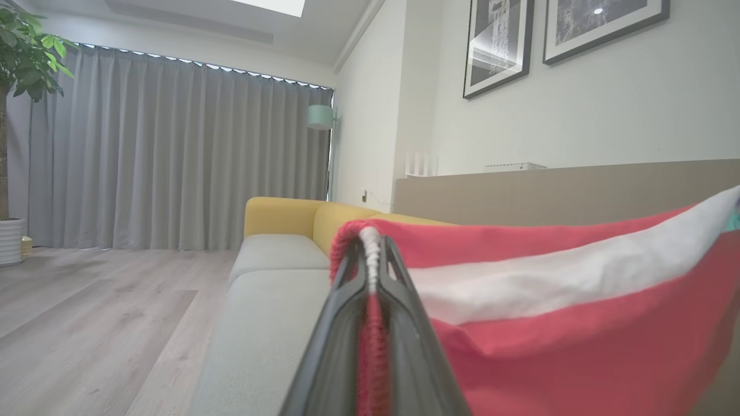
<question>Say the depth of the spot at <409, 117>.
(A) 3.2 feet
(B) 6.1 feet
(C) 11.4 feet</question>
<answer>B</answer>
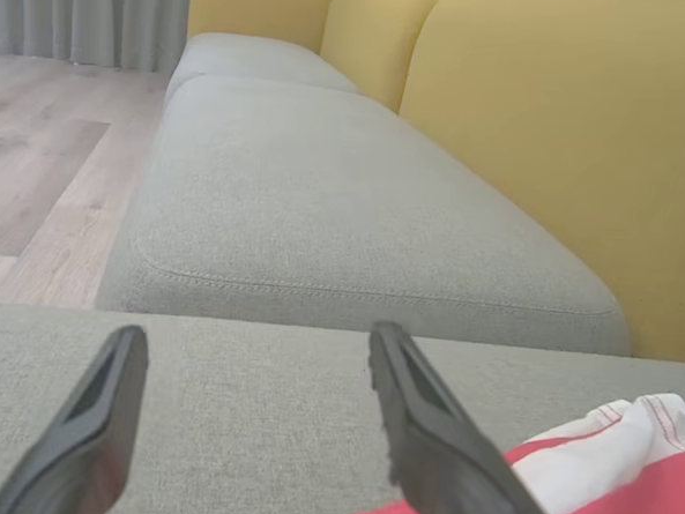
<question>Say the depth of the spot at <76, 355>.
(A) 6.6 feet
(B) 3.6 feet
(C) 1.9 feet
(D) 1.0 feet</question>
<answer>D</answer>
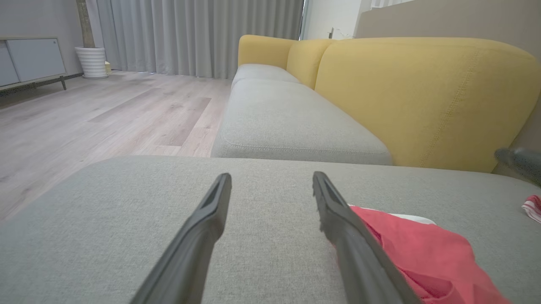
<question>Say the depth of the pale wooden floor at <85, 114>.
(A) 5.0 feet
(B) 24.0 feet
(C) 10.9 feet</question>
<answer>A</answer>
